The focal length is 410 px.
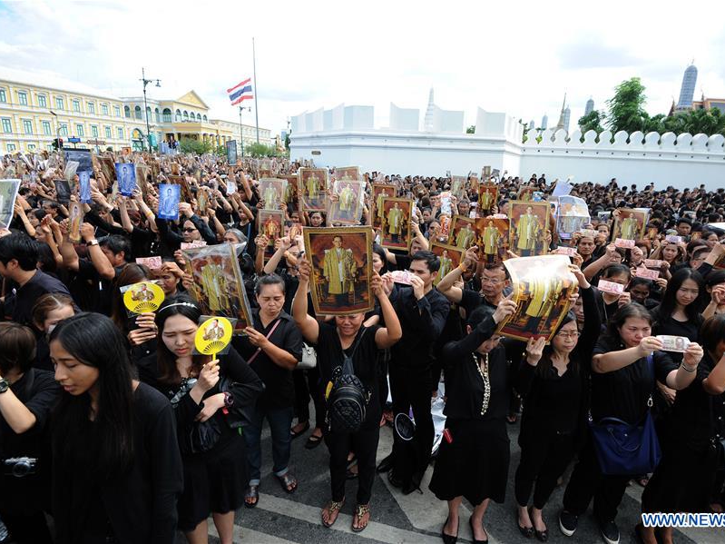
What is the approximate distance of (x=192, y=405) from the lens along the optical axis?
2.49 meters

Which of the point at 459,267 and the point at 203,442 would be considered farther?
the point at 459,267

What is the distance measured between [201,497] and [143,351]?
3.52 ft

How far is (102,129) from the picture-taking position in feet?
232

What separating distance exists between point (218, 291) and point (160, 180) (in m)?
10.6

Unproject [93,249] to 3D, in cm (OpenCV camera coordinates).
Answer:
(-272, -23, 423)

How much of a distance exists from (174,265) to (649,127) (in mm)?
45712

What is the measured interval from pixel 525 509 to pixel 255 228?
7.52 m

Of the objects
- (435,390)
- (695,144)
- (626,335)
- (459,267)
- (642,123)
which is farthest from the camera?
(642,123)

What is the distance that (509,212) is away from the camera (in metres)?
5.34

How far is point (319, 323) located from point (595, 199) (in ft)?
56.3

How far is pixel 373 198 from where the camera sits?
26.2ft

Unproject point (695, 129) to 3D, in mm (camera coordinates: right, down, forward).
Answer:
(30246, -12939, 36025)

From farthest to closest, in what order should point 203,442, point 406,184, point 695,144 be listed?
point 695,144, point 406,184, point 203,442

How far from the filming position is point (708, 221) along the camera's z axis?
9.13m

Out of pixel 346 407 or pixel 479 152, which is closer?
pixel 346 407

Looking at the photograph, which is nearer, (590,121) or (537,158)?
(537,158)

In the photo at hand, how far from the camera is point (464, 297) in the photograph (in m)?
4.11

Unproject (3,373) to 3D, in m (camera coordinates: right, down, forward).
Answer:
(-2.01, 0.57, 2.36)

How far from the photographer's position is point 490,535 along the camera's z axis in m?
3.37

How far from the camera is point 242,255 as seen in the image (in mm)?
4888

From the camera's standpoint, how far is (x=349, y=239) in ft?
10.3

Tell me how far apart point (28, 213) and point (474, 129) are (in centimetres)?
2608
